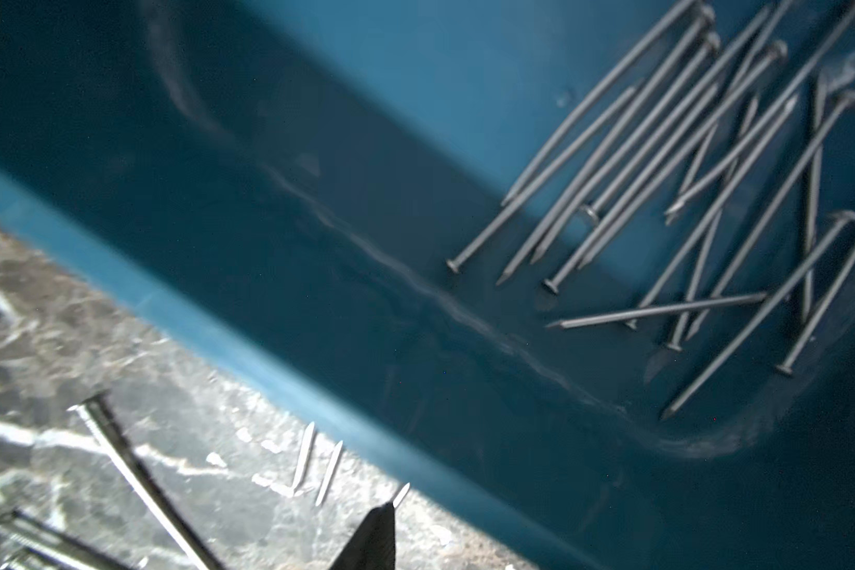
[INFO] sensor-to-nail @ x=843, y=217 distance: 10.7 cm
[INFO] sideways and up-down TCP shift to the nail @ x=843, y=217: right: 11.6 cm, up: 6.6 cm
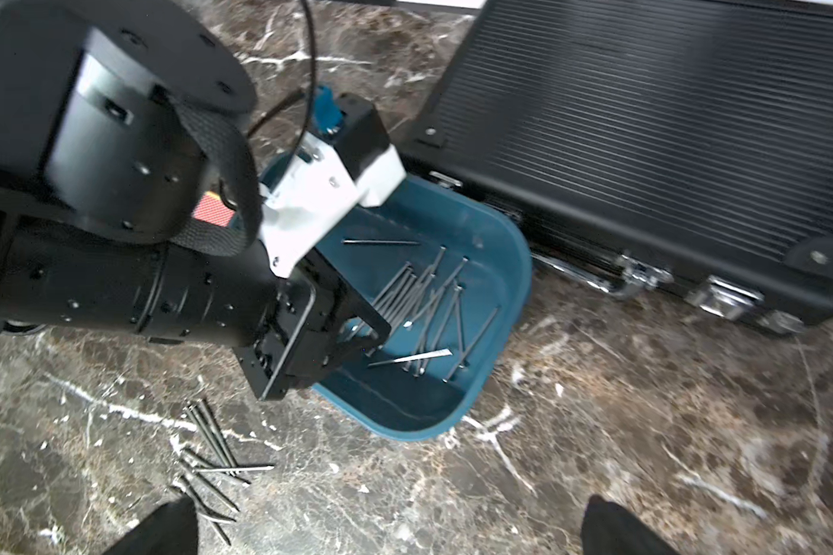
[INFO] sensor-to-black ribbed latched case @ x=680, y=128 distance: 27.0 cm
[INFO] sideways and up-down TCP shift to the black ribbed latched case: right: 19.8 cm, up: 5.8 cm
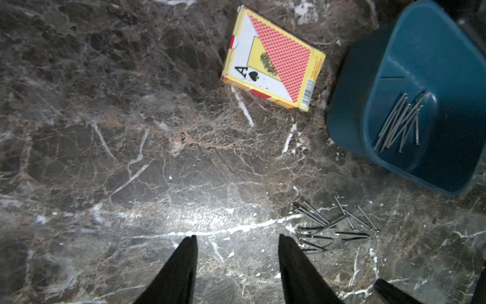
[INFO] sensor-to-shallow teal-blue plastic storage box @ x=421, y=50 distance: 23.7 cm
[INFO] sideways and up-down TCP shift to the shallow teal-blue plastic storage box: right: 25.4 cm, up: 9.5 cm
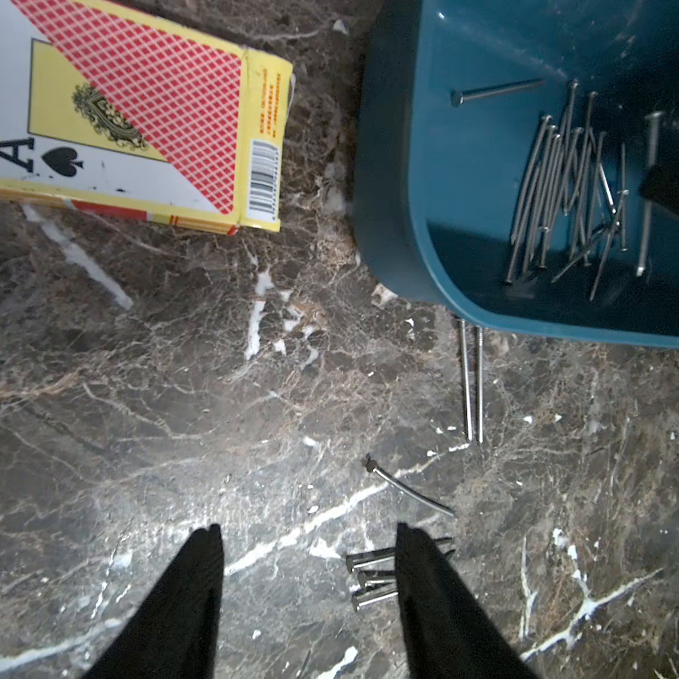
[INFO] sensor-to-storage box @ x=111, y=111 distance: 13.3 cm
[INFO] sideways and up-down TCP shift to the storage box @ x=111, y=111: left: 7.0 cm, up: 9.2 cm
